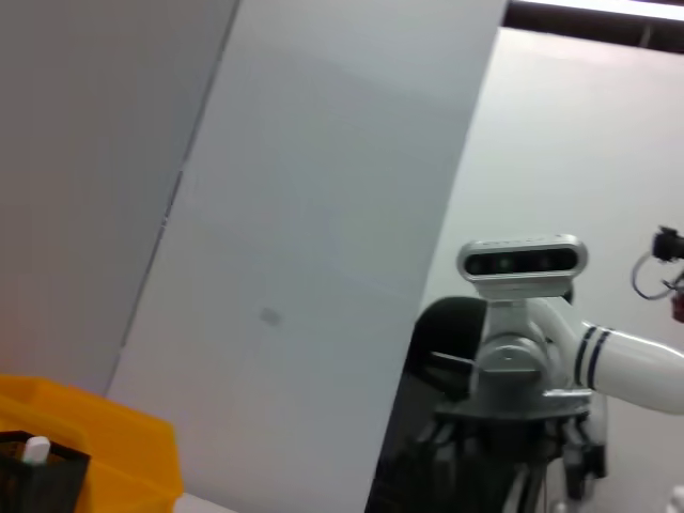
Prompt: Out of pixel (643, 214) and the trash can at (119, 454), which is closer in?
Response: That's the trash can at (119, 454).

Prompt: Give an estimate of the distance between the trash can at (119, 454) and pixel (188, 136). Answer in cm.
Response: It comes to 46.8 cm.

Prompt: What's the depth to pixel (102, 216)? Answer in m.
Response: 0.810 m, roughly.

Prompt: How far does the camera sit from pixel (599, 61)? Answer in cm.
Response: That's 264.1 cm.

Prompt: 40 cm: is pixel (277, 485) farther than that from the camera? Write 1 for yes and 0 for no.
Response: 1

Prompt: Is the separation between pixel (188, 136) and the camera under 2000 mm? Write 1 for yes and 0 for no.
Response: 1

